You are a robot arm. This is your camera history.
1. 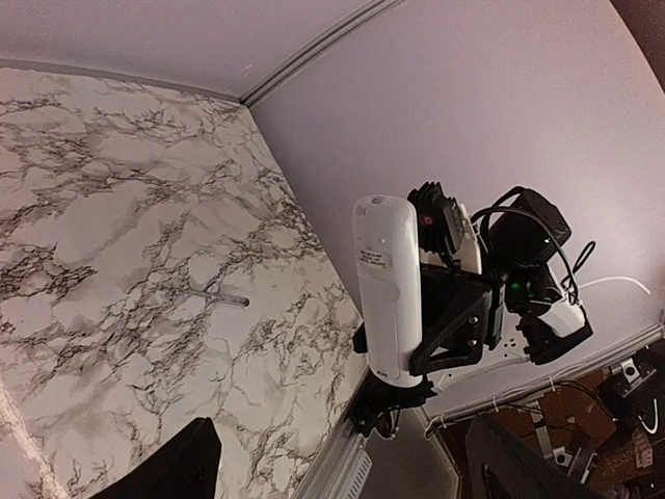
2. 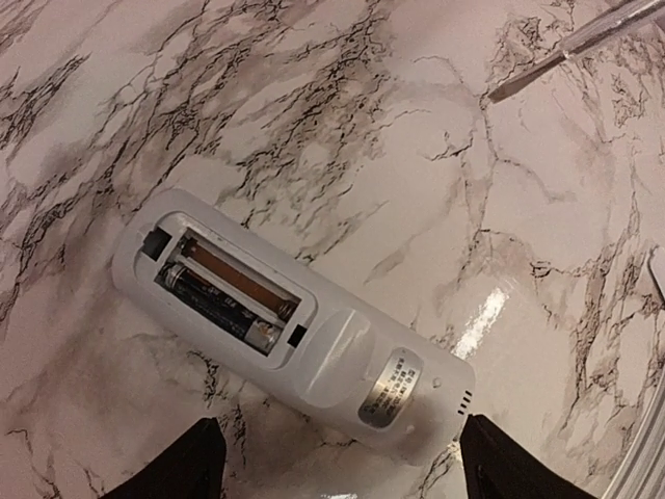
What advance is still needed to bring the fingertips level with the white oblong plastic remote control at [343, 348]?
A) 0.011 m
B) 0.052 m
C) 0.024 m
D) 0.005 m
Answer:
C
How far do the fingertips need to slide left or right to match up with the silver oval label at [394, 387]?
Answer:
0.017 m right
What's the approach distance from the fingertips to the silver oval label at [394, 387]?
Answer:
0.017 m
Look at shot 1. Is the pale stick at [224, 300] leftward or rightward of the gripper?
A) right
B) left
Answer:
B
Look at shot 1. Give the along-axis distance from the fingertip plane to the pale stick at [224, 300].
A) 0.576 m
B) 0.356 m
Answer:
B
